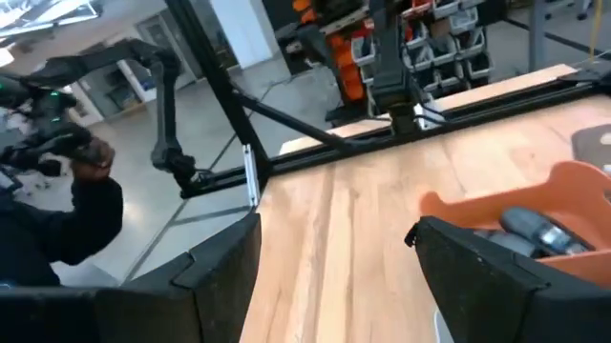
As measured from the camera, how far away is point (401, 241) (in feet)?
1.666

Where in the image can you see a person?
(94, 220)

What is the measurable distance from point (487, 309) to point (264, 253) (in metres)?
0.608

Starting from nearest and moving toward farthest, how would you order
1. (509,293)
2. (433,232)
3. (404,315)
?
(509,293) → (433,232) → (404,315)

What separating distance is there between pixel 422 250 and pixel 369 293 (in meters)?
0.397

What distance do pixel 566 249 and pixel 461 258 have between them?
40.8 cm

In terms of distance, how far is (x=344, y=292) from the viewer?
47.8 centimetres

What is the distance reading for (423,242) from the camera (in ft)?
0.319

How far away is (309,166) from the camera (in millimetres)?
874

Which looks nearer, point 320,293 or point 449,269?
point 449,269

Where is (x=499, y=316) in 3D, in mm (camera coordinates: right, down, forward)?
(42, 31, 64)

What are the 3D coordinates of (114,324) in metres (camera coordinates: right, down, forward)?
(-0.023, 0.019, 0.037)

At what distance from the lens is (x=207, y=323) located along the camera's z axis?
6.2 centimetres

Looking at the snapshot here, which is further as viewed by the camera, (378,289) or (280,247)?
(280,247)

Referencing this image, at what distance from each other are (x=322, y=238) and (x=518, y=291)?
0.557 metres

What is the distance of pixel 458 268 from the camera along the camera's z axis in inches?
3.06

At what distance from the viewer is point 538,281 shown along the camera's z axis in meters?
0.058

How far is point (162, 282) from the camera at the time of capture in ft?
0.190
